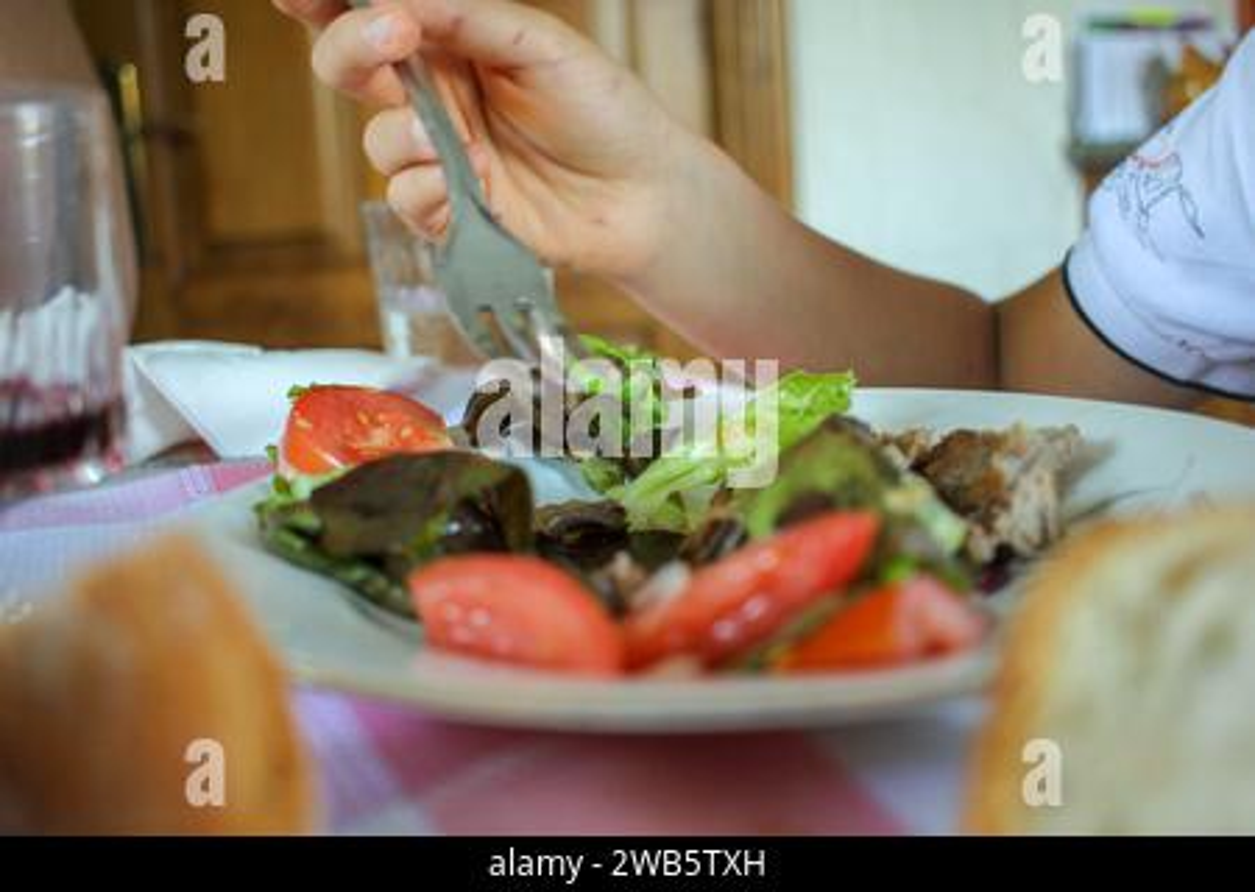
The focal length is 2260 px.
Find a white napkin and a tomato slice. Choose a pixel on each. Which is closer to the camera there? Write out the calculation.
White napkin: pixel (257, 391), depth: about 79.0 cm
Tomato slice: pixel (754, 592), depth: about 45.1 cm
Depths: 45.1 < 79.0
Answer: tomato slice
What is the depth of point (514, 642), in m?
0.452
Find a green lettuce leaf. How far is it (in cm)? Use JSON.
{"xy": [732, 452], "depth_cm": 62.1}
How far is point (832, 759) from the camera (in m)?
0.458
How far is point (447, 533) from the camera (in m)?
0.521
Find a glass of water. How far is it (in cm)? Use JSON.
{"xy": [411, 294], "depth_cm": 102.5}
